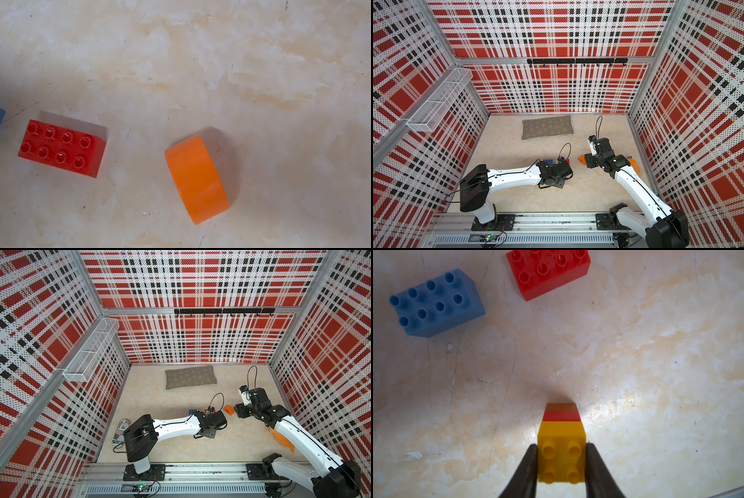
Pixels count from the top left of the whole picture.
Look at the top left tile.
**How wide is the orange half-round plastic brick near 195,178, so I know how far to open the claw, in cm?**
3.2 cm

**how long is the orange half-round plastic brick near 195,178
[cm]**
6.0 cm

